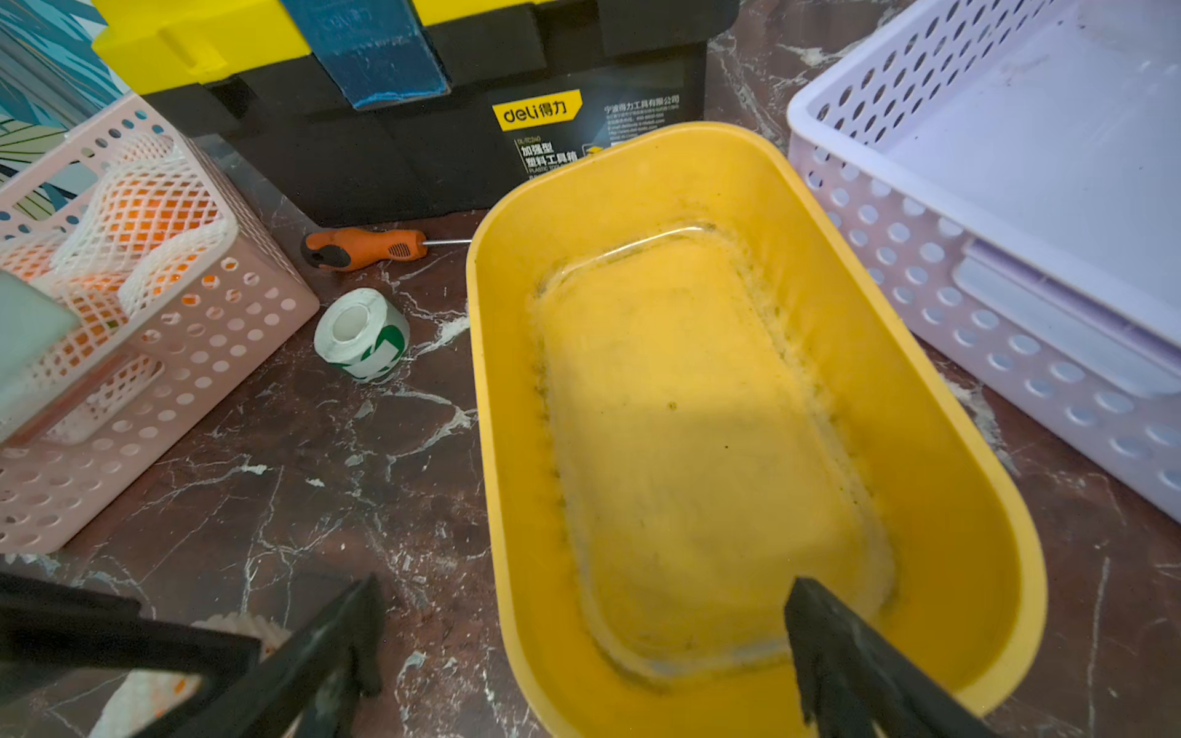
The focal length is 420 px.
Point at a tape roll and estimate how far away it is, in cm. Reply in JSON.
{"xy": [360, 334], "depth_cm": 26.9}
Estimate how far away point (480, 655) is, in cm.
19.7
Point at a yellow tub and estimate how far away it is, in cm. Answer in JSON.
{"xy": [689, 415], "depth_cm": 21.8}
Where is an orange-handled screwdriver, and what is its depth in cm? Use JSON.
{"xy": [365, 249], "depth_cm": 31.6}
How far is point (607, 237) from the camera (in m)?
0.268
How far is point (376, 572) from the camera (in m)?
0.228
